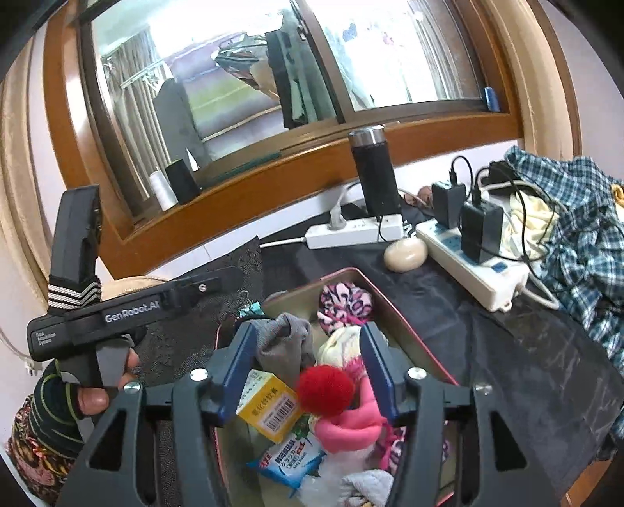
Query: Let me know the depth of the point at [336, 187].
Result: 23.3 in
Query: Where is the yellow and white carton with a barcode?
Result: In the open bin
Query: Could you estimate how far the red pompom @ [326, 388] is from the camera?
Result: 6.0 in
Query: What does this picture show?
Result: A gripper is held over an open bin of small soft items and packets on a dark-covered surface by a window, with power strips and chargers behind it.
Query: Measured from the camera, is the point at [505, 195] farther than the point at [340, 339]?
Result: yes
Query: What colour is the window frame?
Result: The window frame is brown.
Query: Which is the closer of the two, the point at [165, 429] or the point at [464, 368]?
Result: the point at [464, 368]
